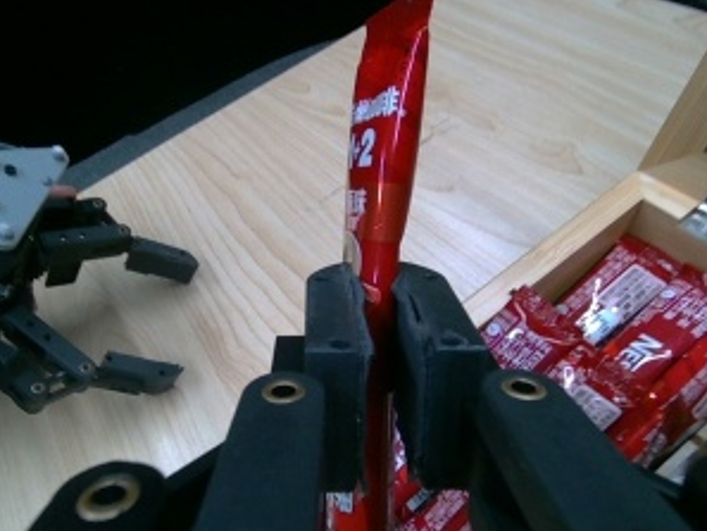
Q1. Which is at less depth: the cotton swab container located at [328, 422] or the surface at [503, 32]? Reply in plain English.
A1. I can't see the cotton swab container here.

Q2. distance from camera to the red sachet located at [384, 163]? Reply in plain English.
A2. The red sachet located at [384, 163] has a depth from the camera of 9.6 cm.

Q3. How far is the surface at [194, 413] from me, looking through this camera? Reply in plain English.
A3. The estimated depth of the surface at [194, 413] from the camera is 26.5 cm.

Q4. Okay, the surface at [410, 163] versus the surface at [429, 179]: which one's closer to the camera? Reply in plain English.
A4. Looking at the surface at [410, 163] and the surface at [429, 179], what sits nearer the lens is the surface at [410, 163].

